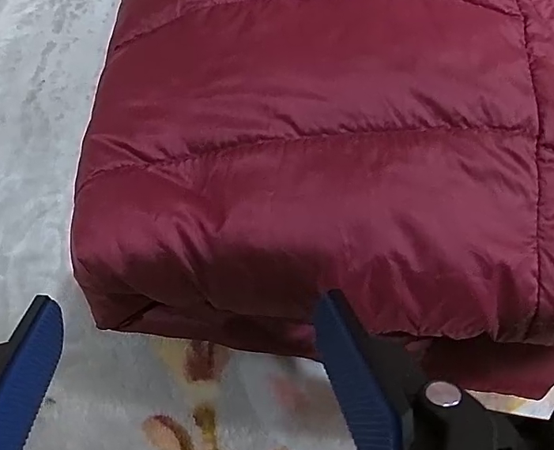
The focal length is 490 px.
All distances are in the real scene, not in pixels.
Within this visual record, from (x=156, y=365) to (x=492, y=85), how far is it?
0.171m

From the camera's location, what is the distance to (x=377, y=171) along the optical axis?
14.1cm

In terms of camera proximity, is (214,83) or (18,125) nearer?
(214,83)

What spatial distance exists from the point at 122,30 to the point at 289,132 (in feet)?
0.317

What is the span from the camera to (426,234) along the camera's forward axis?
138 millimetres

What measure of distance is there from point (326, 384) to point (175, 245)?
3.93 inches

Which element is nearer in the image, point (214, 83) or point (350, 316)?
point (350, 316)

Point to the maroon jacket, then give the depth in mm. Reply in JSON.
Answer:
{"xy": [347, 99], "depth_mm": 148}

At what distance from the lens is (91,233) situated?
15.3cm

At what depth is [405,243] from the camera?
137 millimetres

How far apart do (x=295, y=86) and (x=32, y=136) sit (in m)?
0.166

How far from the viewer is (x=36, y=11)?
28.4 centimetres

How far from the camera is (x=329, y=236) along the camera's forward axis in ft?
0.451

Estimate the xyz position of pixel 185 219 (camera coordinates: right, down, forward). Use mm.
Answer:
(-27, -1, 144)

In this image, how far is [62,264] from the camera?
0.693 feet

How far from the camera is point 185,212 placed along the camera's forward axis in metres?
0.144

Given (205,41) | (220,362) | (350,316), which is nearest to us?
(350,316)

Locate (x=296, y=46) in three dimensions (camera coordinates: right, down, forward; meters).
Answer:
(0.008, -0.059, 0.155)
